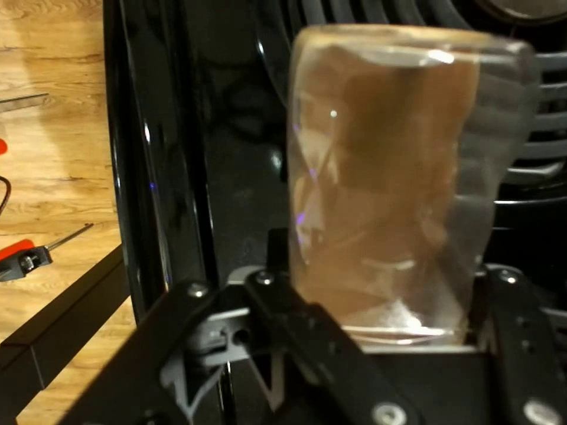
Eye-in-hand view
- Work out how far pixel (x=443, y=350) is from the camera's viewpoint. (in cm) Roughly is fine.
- Somewhere near 10 centimeters.
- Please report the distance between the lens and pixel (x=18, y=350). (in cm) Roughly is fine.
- 59 centimeters or so.
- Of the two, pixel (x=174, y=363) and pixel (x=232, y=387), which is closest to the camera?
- Pixel (x=174, y=363) is the nearer one.
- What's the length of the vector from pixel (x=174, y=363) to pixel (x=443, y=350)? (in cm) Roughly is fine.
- Approximately 6 centimeters.
